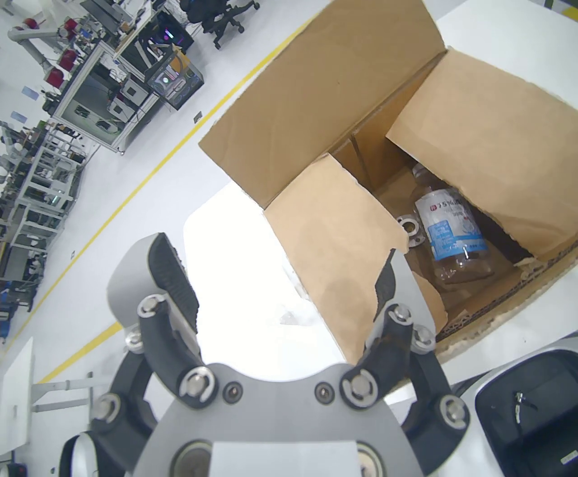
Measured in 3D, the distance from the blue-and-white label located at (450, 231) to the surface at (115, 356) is 2.302 metres.
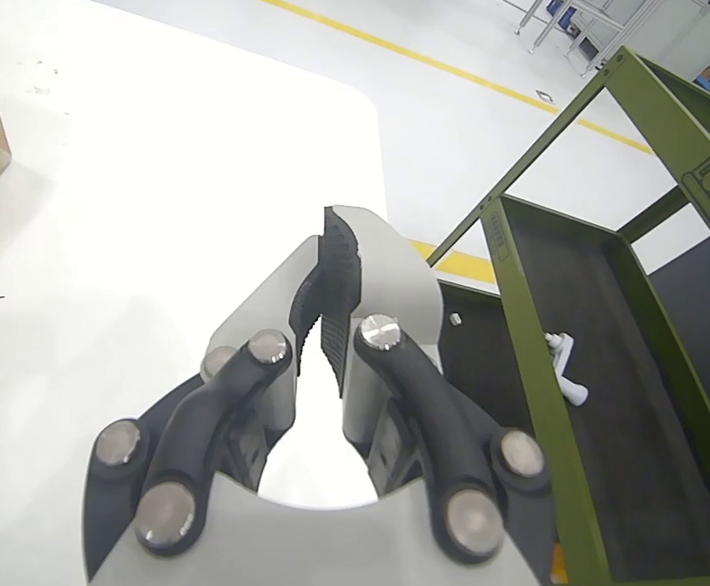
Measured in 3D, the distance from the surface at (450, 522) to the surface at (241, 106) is 0.465 metres.
